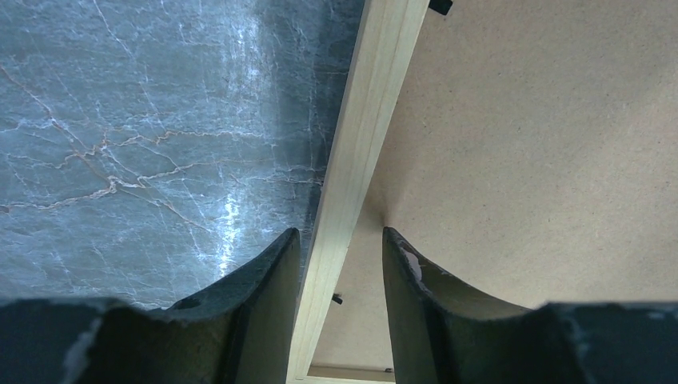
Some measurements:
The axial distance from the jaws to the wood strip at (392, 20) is 2 centimetres.
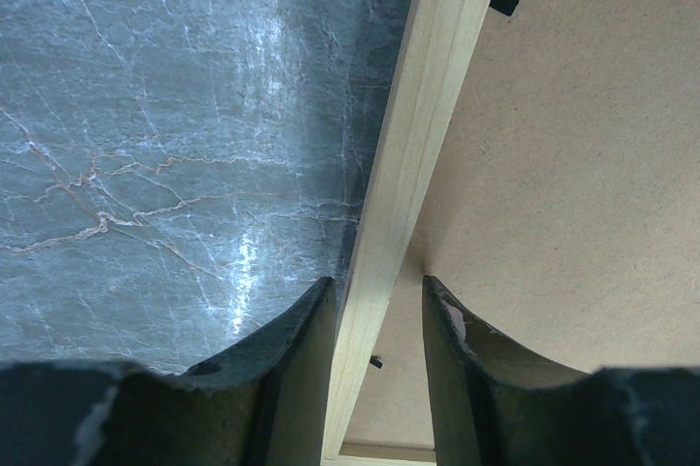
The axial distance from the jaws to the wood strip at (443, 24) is 2 centimetres.
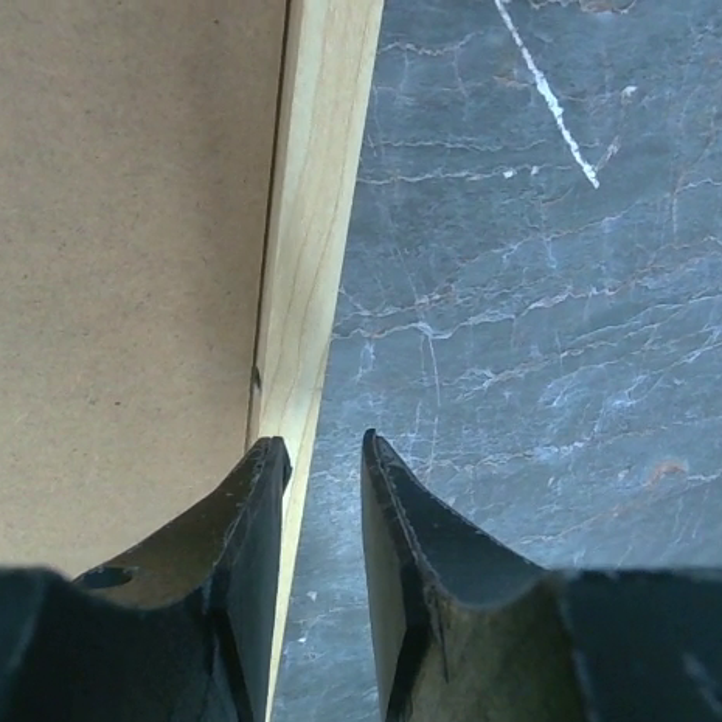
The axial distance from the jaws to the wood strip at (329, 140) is 4 centimetres.
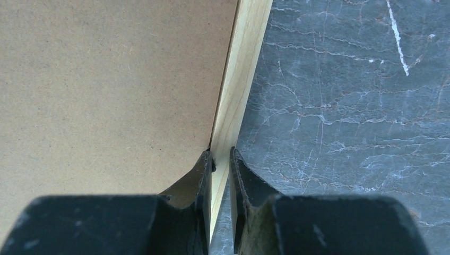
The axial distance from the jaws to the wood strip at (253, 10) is 4 centimetres.
